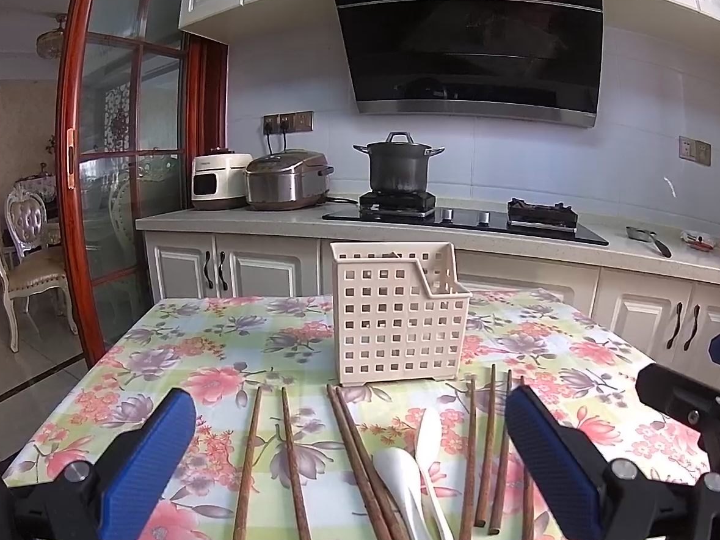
In the photo, is the stove located at [543, 221] right or left of the basket located at [401, 301]? Format: JSON

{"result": "right"}

Is the basket located at [401, 301] narrow enough for a parallel gripper with a 28 centimetres stroke? Format: JSON

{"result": true}

The basket located at [401, 301] stays put; to reach it, must the stove located at [543, 221] move farther from the camera or closer to it? Format: JSON

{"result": "closer"}

